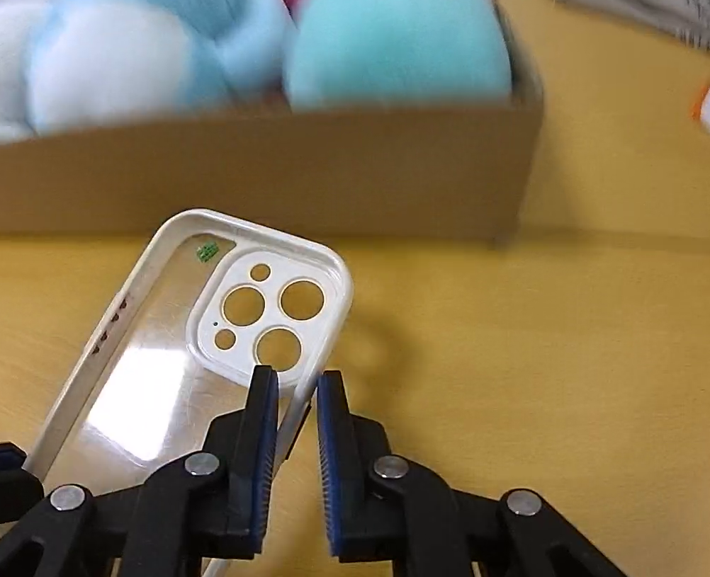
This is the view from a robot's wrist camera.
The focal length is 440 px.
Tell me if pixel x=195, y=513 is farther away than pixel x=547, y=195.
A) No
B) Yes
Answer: A) No
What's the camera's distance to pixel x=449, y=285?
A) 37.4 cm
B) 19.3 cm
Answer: B) 19.3 cm
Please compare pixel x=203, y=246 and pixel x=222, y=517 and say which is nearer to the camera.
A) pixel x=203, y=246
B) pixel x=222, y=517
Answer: B) pixel x=222, y=517
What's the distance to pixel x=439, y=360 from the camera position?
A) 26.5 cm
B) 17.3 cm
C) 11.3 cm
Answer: B) 17.3 cm
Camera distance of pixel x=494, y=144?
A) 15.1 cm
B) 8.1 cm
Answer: A) 15.1 cm
